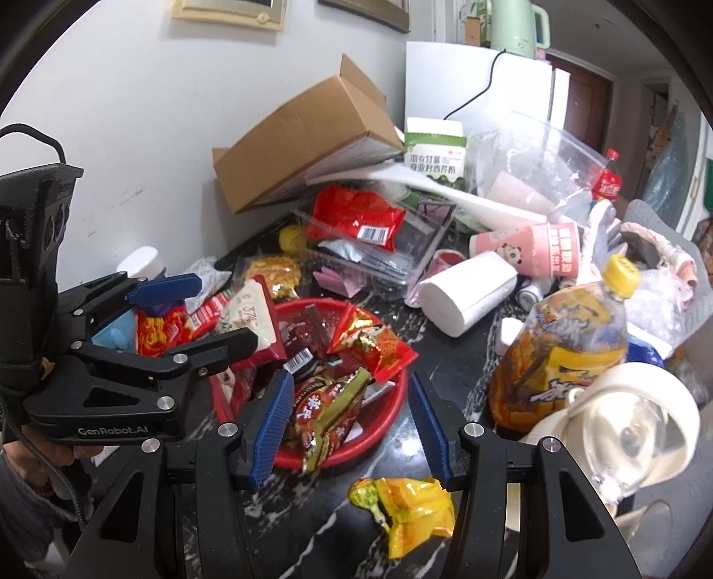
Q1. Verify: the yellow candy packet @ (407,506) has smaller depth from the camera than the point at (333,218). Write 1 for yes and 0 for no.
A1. 1

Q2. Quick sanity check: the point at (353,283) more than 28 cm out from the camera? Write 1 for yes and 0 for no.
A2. 1

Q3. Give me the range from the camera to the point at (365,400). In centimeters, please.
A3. Approx. 21.0 cm.

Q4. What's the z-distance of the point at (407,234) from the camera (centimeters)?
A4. Approx. 38.4 cm.

